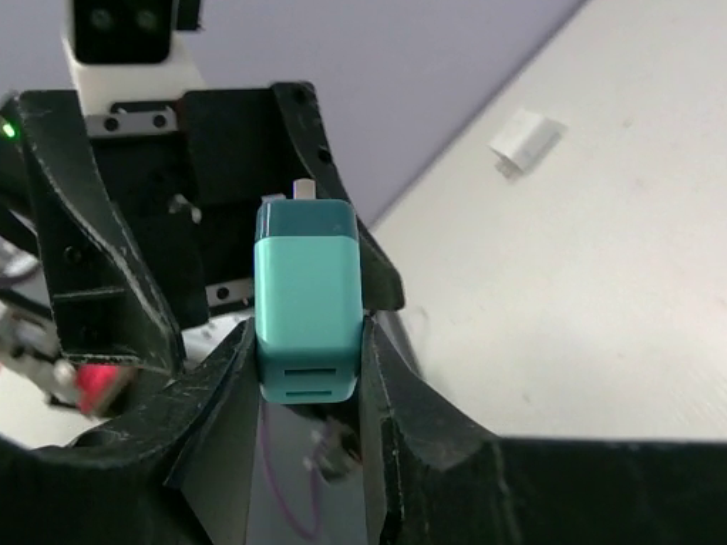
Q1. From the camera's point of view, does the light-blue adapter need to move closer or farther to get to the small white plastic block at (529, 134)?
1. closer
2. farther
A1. 2.

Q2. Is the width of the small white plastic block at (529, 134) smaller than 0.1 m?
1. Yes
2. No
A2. 1.

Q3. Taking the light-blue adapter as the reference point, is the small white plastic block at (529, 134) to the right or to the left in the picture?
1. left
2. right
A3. 2.

